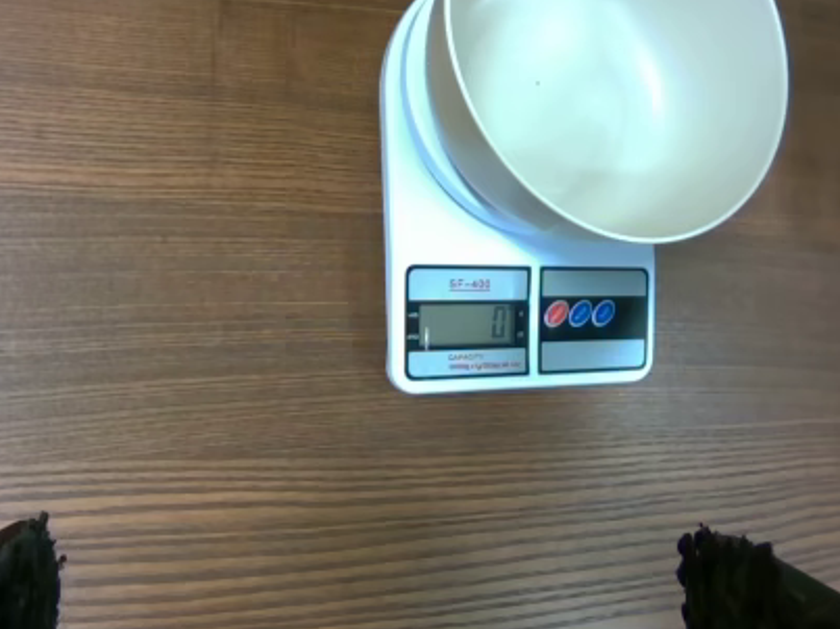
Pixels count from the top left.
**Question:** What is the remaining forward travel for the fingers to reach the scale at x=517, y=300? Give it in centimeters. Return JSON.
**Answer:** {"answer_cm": 24.2}

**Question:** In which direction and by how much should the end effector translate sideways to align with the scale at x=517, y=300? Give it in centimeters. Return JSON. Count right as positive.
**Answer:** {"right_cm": 6.6}

